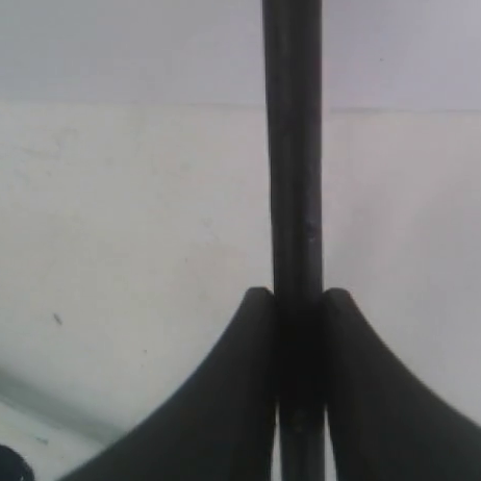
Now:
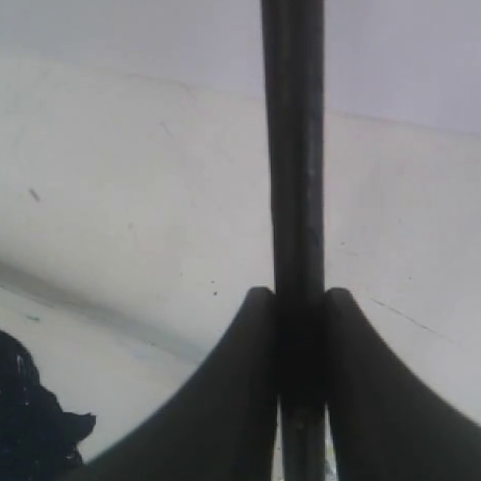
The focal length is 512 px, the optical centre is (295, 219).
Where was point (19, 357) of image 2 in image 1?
[22, 475]
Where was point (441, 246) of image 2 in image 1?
[445, 386]
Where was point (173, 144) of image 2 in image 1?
[194, 278]
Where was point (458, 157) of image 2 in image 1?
[462, 303]
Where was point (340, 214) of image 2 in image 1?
hidden
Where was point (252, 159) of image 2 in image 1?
hidden
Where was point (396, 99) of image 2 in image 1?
[404, 248]
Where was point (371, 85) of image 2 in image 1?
[381, 235]
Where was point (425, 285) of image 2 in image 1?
hidden
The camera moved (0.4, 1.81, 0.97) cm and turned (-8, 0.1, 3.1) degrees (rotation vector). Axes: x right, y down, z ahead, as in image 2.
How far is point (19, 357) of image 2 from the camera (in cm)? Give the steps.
Match in image 1: (22, 475)
Lens distortion: small
Corrected for the turn = (22, 475) rotated by (8, -0.1, -3.1) degrees = (48, 404)
Disparity in y = 404 - 357 = 47 px
Pixels from centre = 404 - 219 = 185 px
Depth = (focal length * move down - pixels from centre * move ahead) / disparity = (512 * 1.81 - 185 * 0.97) / 47 = (926.72 - 179.45) / 47 = 747.27 / 47 = 15.9 cm
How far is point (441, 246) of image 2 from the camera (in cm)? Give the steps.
Match in image 1: (445, 386)
Lens distortion: small
Corrected for the turn = (445, 386) rotated by (8, -0.1, -3.1) degrees = (446, 302)
Disparity in y = 302 - 246 = 56 px
Pixels from centre = 302 - 219 = 83 px
Depth = (focal length * move down - pixels from centre * move ahead) / disparity = (512 * 1.81 - 83 * 0.97) / 56 = (926.72 - 80.51) / 56 = 846.21 / 56 = 15.1 cm
